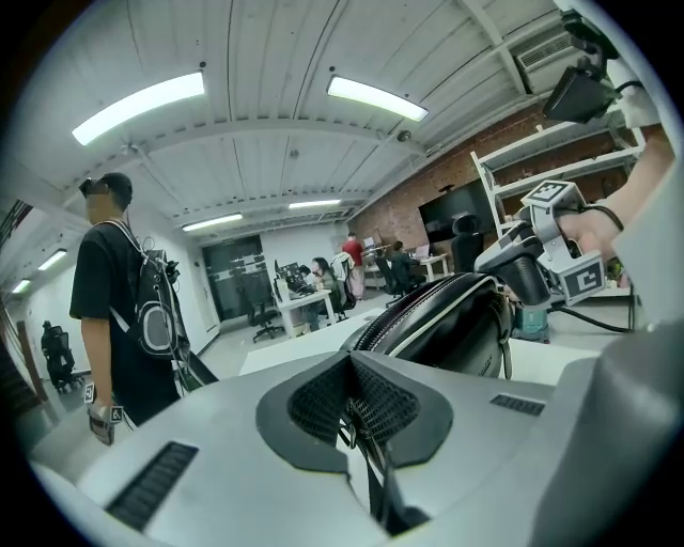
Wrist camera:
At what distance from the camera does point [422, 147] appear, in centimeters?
about 224.1 cm
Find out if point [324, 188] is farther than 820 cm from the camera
no
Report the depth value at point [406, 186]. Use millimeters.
about 3002 mm
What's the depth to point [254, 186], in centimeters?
about 250.3 cm
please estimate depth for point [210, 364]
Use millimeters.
about 1902 mm
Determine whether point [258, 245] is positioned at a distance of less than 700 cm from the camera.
yes
